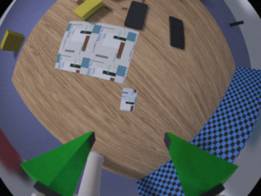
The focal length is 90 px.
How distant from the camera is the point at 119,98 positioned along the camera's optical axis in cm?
34.9

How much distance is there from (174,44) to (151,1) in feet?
0.774

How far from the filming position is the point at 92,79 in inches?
12.58

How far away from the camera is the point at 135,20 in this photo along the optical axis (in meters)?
0.274

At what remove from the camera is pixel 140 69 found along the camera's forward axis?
333 mm

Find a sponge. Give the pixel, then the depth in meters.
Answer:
[88, 8], 0.213 meters

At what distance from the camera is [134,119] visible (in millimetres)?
377

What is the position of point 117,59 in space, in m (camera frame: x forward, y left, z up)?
(0.313, 0.048, 0.134)

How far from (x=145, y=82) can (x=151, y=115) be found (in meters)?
0.136

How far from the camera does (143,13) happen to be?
0.269 metres

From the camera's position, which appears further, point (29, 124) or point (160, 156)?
point (29, 124)

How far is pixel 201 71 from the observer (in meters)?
0.365

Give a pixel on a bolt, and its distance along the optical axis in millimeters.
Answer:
[107, 8], 246 millimeters

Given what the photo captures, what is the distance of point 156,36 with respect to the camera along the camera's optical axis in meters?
0.306

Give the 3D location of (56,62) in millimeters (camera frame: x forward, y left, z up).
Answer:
(280, 300, 144)

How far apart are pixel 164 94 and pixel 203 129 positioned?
1.267 feet

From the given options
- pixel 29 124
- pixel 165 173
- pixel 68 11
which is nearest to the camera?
pixel 68 11

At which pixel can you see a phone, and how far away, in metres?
(136, 15), 0.268 metres

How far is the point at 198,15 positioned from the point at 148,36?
39.2cm

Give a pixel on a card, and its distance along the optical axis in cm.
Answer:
(128, 99), 35.3 cm

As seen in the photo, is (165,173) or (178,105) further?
(165,173)
